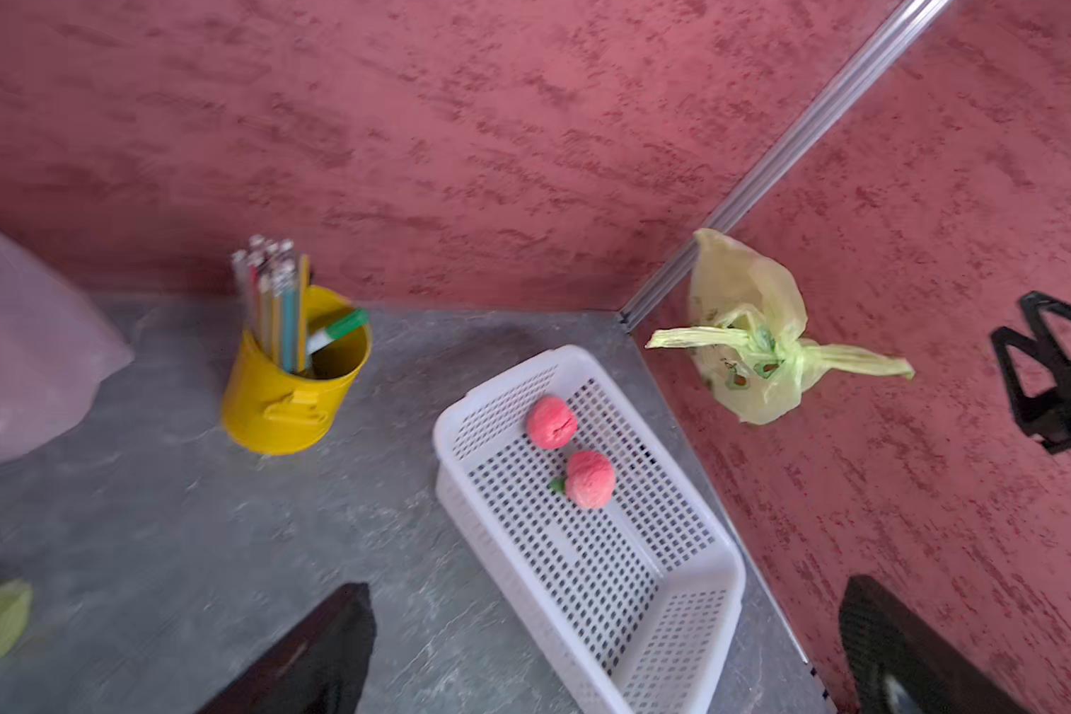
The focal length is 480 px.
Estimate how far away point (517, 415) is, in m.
0.600
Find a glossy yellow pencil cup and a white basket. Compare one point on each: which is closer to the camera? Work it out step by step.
Glossy yellow pencil cup: pixel (278, 413), depth ~ 39.0 cm
White basket: pixel (618, 581), depth ~ 58.5 cm
Compare the depths: 39.0 < 58.5
Closer to the camera: glossy yellow pencil cup
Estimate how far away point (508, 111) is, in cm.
48.8
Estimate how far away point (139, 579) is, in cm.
33.7
